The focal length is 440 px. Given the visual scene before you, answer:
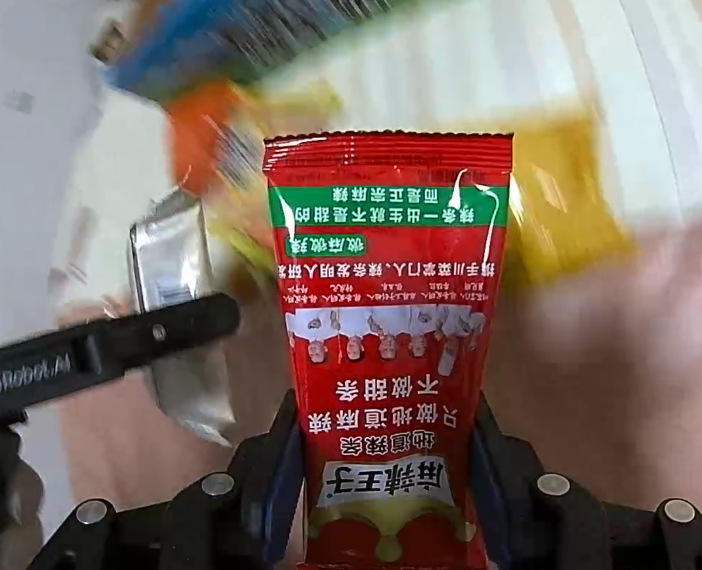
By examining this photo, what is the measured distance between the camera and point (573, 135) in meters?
0.184

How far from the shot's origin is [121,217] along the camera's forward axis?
1.426 feet

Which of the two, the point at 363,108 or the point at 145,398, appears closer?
the point at 363,108

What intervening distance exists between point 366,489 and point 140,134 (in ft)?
1.573

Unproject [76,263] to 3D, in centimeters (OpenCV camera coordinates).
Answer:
(-35.3, -2.7, 48.2)

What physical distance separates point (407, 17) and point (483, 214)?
0.755 feet

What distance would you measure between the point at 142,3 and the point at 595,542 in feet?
1.609

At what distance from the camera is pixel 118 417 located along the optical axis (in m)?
0.412

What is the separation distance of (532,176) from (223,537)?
198 mm

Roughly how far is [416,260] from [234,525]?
61mm

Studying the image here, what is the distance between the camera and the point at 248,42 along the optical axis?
0.282 m

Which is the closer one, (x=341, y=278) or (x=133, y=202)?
(x=341, y=278)

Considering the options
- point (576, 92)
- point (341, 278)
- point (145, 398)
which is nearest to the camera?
point (341, 278)

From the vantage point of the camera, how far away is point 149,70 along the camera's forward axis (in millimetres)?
299

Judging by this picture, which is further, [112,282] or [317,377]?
[112,282]

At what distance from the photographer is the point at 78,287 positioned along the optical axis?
1.538 feet

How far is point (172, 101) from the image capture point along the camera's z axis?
0.339 m

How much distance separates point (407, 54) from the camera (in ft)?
0.791

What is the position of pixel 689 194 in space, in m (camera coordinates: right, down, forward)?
(0.150, -0.041, 0.149)

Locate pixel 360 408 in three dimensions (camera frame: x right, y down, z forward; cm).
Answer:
(0.2, 2.7, 9.3)

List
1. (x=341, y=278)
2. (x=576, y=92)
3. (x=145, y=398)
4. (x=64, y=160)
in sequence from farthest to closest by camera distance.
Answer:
(x=64, y=160) > (x=145, y=398) > (x=576, y=92) > (x=341, y=278)

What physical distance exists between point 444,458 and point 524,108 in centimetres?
18.0

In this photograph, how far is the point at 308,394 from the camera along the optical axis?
0.305ft
